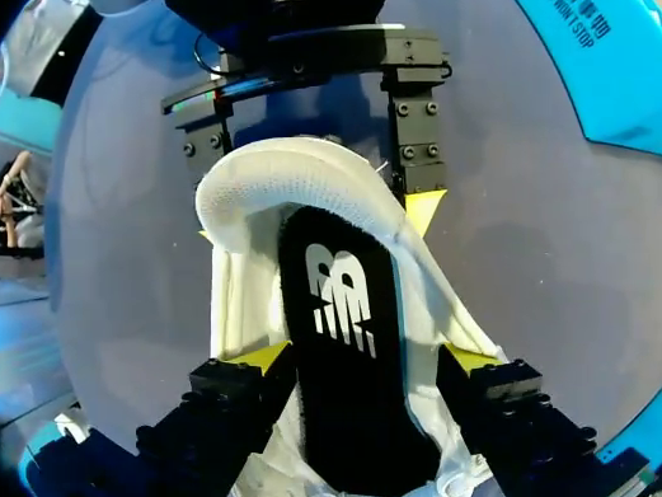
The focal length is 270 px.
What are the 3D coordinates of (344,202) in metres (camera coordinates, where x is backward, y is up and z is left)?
(-0.080, 0.014, -0.004)

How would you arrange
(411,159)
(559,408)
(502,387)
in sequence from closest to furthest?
1. (502,387)
2. (411,159)
3. (559,408)

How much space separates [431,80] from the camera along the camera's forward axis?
0.301 feet

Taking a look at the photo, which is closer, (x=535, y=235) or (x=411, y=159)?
(x=411, y=159)

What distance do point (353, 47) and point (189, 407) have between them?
0.454 ft

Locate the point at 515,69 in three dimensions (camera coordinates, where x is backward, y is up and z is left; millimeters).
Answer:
(-155, 162, -156)

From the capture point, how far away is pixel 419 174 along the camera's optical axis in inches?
4.41

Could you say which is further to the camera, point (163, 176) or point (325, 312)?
point (163, 176)

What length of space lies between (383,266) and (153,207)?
0.597ft

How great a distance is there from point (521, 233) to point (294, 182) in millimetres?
165

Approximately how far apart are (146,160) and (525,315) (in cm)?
32.7

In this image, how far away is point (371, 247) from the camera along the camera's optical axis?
119 mm

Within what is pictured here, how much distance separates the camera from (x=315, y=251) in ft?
0.41

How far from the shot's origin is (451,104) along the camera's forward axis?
0.527 feet

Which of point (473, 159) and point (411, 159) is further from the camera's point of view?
point (473, 159)

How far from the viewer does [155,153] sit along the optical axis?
0.18 m

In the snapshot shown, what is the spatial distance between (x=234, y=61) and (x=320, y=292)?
0.379 feet

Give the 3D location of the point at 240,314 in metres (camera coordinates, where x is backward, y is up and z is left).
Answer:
(-0.101, -0.026, 0.037)

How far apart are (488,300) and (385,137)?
0.432 ft

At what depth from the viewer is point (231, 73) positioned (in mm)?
93

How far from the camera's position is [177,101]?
97mm

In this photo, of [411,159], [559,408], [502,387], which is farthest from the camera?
[559,408]

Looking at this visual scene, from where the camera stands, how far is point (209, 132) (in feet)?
0.34
